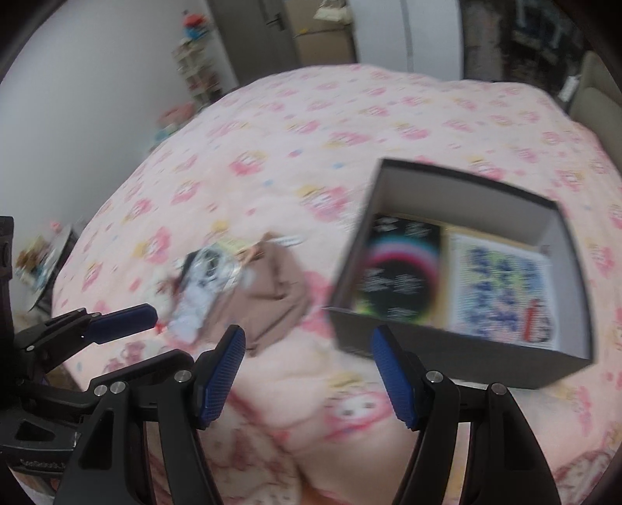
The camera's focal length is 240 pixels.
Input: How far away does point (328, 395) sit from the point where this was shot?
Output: Around 0.218m
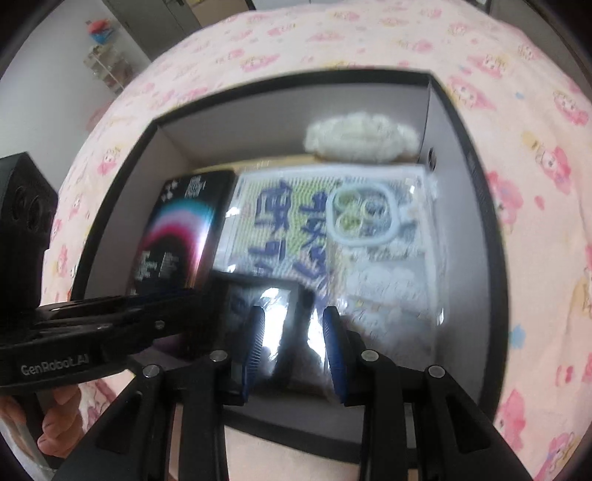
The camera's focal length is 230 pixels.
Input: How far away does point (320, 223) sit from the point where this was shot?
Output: Around 0.163m
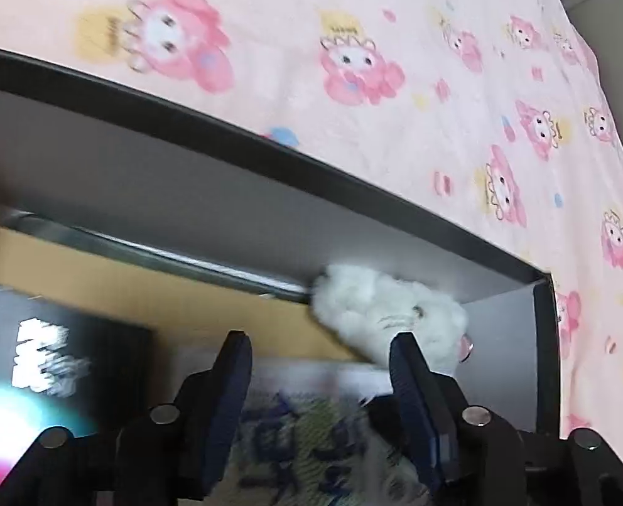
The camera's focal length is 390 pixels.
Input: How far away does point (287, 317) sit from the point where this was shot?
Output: Around 0.189m
